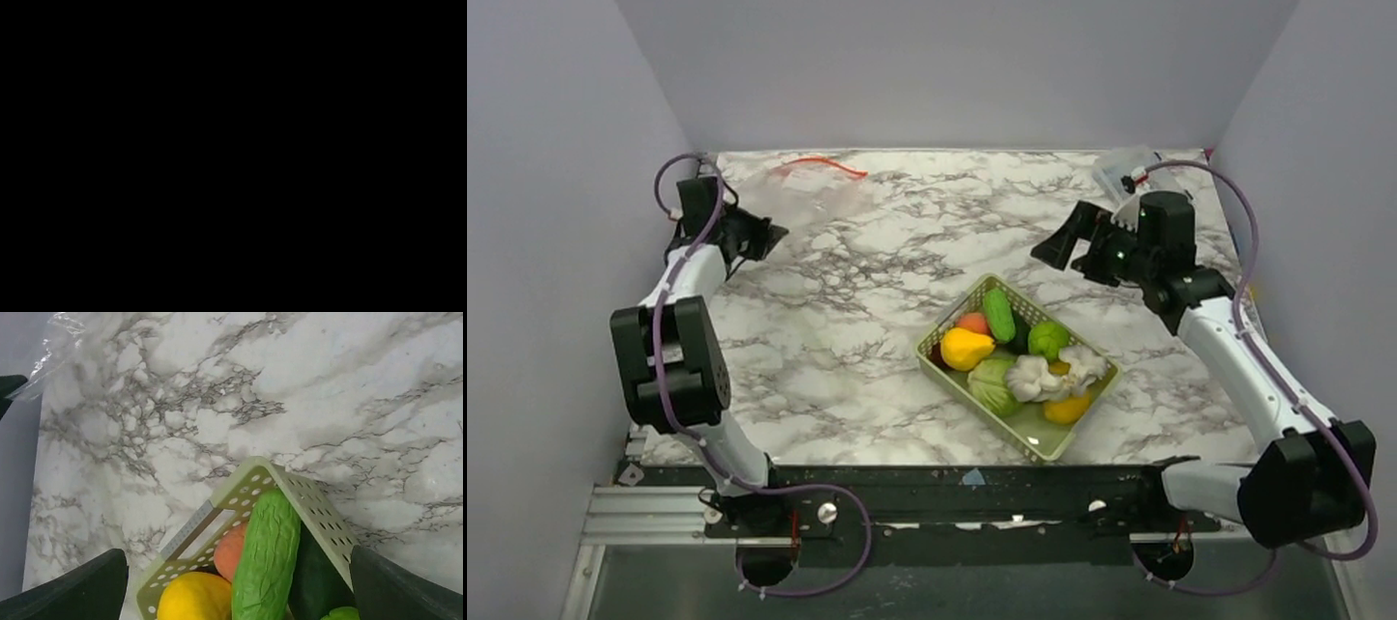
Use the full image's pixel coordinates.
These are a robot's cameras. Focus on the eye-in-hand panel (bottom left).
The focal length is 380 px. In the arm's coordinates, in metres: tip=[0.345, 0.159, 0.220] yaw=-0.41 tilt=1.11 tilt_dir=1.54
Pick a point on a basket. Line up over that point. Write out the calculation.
Basket: at (323, 523)
Spot straight below the gripper: (395, 548)
Offset right in the image ≈ -0.037 m
Offset up in the image ≈ 0.020 m
Image right, in the arm's axes = (cos(yaw), sin(yaw)) = (cos(-0.41), sin(-0.41)) = (0.917, -0.399)
Image up, in the arm's axes = (-sin(yaw), cos(yaw)) = (0.399, 0.917)
Move = offset right · image right + offset up · image up = -0.037 · (0.917, -0.399) + 0.020 · (0.399, 0.917) = (-0.026, 0.033) m
Target = tip + move = (0.345, 0.159) + (-0.026, 0.033) = (0.319, 0.192) m
Distance to move = √((-0.026)² + 0.033²) = 0.042 m
Lined up before moving (within 0.02 m)? 0.042 ≥ 0.02, so no
